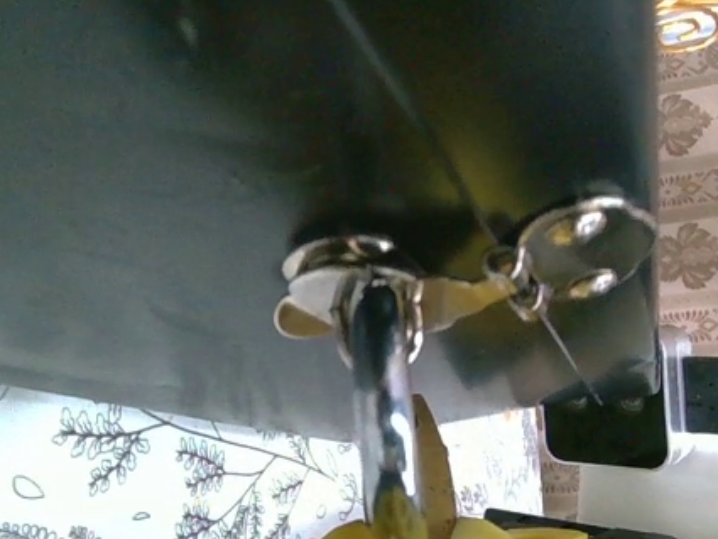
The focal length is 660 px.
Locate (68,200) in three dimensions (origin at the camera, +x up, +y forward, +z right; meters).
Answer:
(0.007, 0.070, -0.029)

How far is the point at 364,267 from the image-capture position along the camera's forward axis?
8.0 cm

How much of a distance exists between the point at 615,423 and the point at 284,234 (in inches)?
5.88

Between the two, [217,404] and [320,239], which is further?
[217,404]

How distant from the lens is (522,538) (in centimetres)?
16.7

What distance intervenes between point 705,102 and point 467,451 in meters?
0.498

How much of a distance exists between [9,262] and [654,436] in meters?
0.170

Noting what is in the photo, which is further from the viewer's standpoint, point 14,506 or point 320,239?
point 14,506

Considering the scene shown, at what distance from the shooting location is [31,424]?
0.120 metres

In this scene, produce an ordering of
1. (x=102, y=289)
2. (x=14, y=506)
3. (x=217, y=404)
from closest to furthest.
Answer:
1. (x=102, y=289)
2. (x=14, y=506)
3. (x=217, y=404)

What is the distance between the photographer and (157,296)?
93 mm

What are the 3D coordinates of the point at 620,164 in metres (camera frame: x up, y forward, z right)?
(0.011, 0.068, 0.028)

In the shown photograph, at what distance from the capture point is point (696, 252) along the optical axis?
63.4cm

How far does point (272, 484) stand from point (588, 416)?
0.098m

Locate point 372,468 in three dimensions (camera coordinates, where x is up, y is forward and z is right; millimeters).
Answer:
(-23, 75, 2)

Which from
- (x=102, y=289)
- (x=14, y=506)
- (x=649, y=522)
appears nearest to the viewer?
(x=102, y=289)

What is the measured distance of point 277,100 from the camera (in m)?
0.058

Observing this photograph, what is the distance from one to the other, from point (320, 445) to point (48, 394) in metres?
0.107

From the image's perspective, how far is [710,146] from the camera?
0.653 metres

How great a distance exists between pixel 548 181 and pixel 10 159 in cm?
5.2

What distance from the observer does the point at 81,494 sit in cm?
12.8

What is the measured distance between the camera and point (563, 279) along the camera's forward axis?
8.8cm
